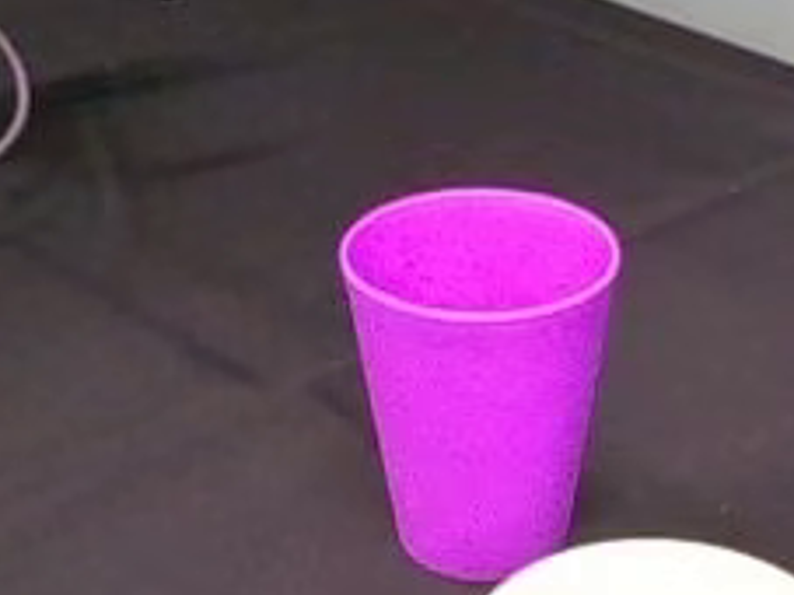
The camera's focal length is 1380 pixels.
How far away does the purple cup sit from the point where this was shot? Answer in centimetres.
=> About 31.9 centimetres
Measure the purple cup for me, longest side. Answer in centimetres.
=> About 9.5 centimetres
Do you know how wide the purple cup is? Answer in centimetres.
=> About 5.2 centimetres
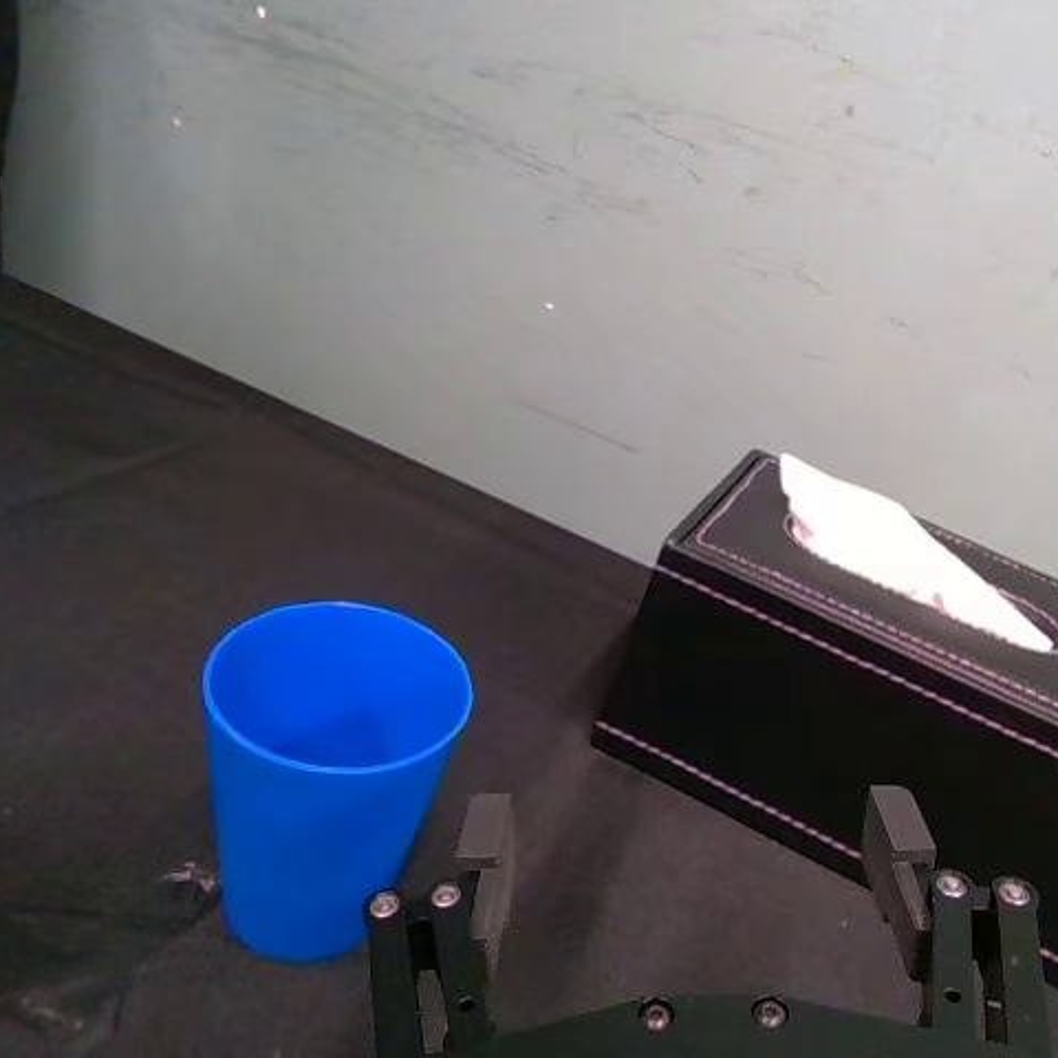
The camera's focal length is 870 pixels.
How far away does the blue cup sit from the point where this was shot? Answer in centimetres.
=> About 24.9 centimetres
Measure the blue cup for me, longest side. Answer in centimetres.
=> About 9.1 centimetres
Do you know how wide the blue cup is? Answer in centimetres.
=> About 5.3 centimetres
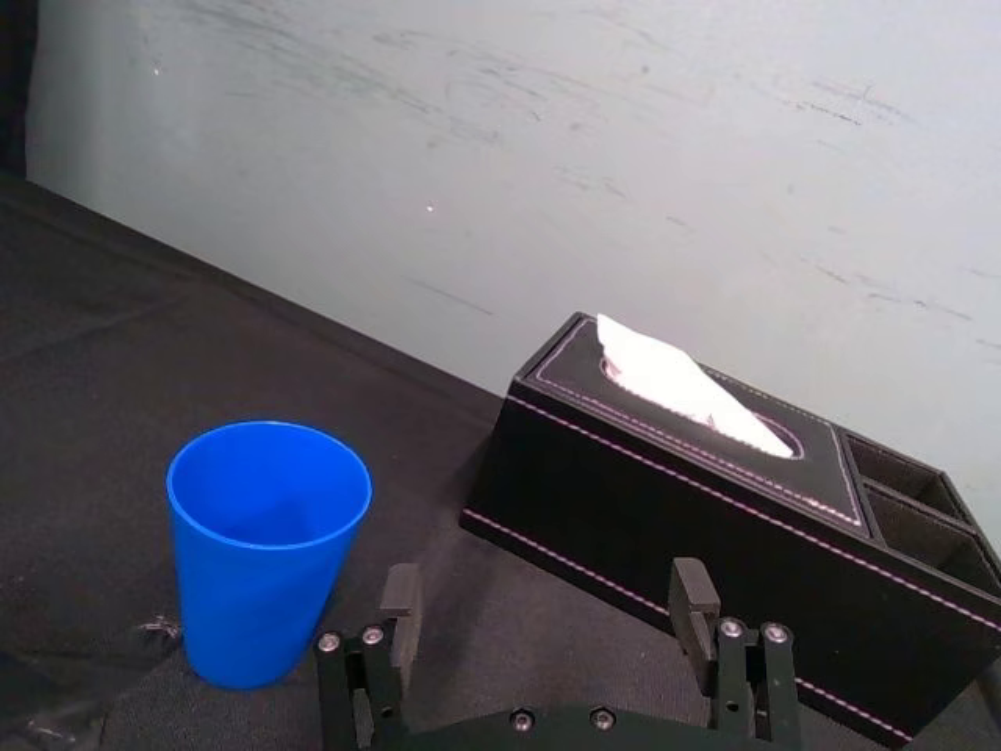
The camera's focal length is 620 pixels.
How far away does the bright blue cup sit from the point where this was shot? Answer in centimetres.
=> About 23.7 centimetres
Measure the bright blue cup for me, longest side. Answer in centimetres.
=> About 9.2 centimetres
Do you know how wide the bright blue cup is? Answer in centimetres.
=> About 5.4 centimetres
